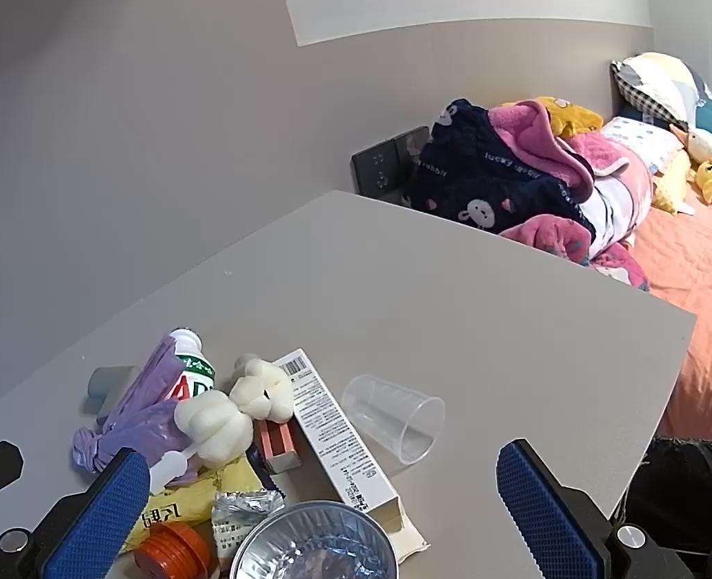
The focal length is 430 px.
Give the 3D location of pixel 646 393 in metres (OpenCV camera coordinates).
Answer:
(0.208, 0.067, 0.243)

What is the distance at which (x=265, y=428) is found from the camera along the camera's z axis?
0.258 meters

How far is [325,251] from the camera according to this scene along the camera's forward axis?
47.4 centimetres

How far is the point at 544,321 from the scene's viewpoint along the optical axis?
0.320m

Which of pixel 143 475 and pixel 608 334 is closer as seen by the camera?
pixel 143 475

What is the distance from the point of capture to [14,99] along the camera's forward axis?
0.947ft

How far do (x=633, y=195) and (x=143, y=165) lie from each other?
2.804 feet

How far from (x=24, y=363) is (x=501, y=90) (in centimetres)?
98.1

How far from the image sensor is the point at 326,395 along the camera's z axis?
0.267m

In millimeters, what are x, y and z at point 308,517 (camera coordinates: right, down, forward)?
(-23, 116, 194)

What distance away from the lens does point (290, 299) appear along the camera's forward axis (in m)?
0.412

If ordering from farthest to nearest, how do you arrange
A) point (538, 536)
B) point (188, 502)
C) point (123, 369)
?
point (123, 369)
point (188, 502)
point (538, 536)

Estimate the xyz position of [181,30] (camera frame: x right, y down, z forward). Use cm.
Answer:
(-18.8, -29.9, 38.5)

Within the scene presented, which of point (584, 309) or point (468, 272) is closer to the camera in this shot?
point (584, 309)

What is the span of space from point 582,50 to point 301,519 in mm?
1457

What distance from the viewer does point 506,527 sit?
0.646ft

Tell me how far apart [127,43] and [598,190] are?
744 mm

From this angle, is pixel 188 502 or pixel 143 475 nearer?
pixel 143 475

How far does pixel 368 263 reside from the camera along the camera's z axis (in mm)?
437

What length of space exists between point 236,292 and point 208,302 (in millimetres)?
32

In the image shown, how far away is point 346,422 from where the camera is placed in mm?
247

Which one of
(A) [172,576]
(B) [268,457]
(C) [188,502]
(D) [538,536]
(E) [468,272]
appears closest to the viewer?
(D) [538,536]

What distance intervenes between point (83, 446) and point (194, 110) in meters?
0.375
